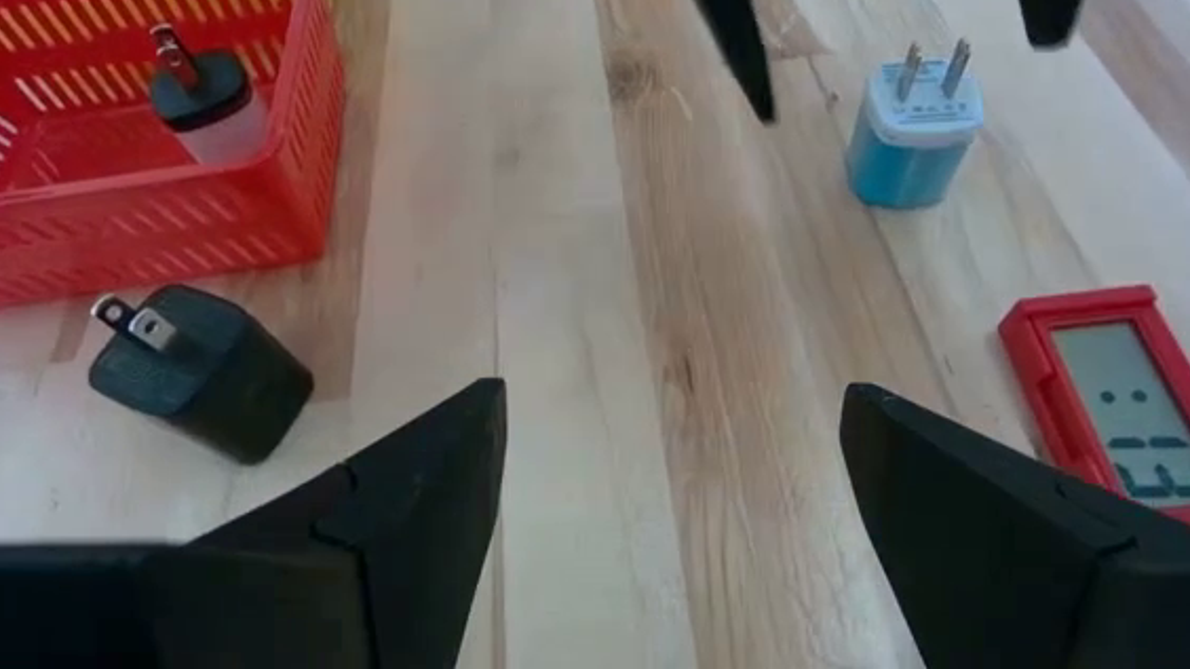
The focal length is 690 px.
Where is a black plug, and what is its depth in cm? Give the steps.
Position in the image: (203, 366)
Edge pixels: (96, 313), (299, 413)
Size in pixels = sqrt((299 - 96)^2 + (413 - 313)^2) = 226 px
Physical size: about 5.5 cm
Distance from the camera = focal length * physical size / size in pixels = 690 * 5.5 / 226 = 16.8 cm
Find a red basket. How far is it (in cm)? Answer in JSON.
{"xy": [64, 226], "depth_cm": 19.5}
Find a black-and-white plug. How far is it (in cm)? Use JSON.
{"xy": [195, 98], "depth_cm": 21.9}
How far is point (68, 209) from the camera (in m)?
0.190
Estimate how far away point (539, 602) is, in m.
0.164
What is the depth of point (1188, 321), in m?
0.188
